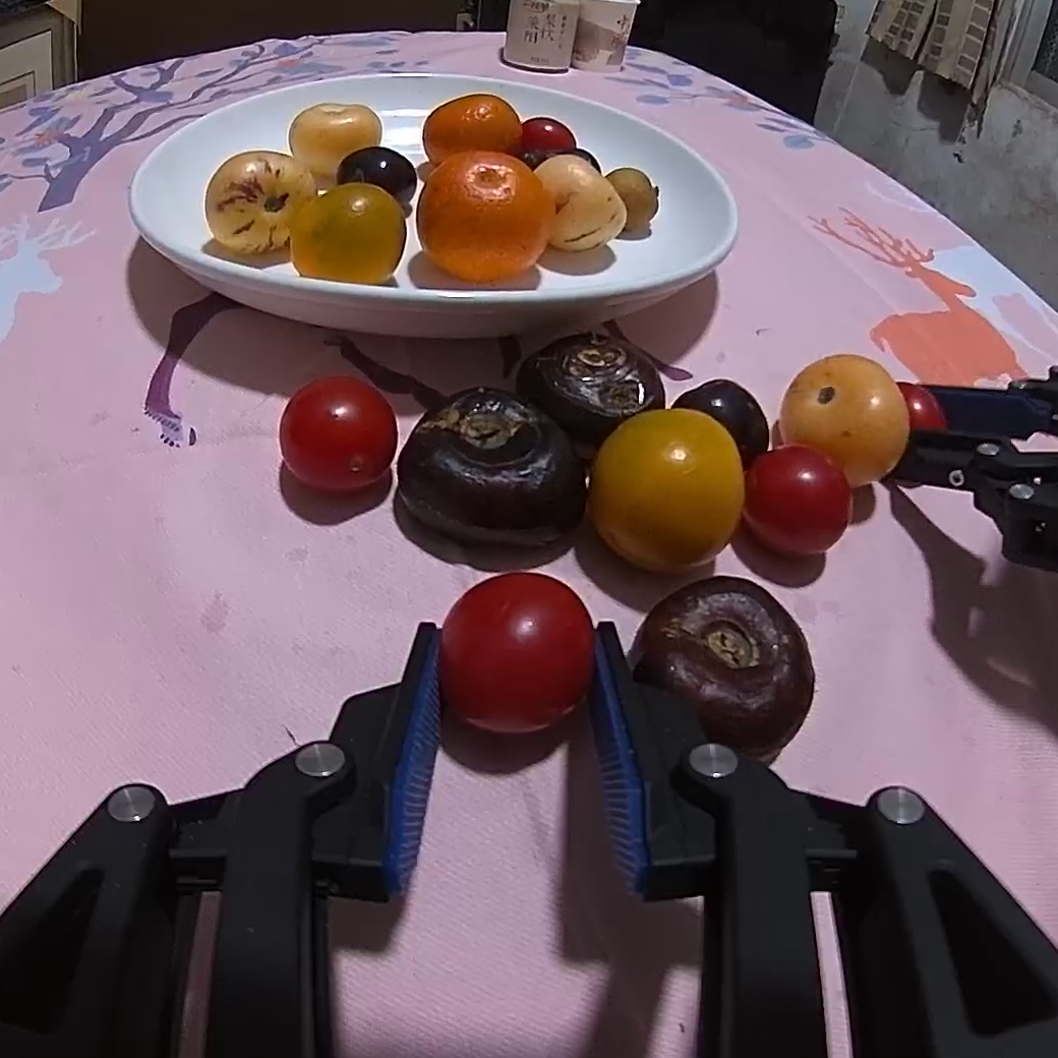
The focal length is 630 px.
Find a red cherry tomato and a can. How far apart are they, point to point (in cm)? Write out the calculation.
Red cherry tomato: at (516, 651), depth ≈ 10.4 cm
Can: at (541, 25), depth ≈ 46.2 cm
Difference in the image plane ≈ 45.6 cm
Depth difference = 46.2 - 10.4 = 35.8 cm
Distance = √(difference in the image plane² + depth difference²) = √(45.6² + 35.8²) = 58.0 cm
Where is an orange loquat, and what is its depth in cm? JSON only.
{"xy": [844, 417], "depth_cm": 16.3}
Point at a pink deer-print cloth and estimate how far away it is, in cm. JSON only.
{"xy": [15, 532], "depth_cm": 12.9}
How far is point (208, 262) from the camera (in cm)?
15.7
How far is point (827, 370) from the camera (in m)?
0.171
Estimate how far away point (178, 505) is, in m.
0.146
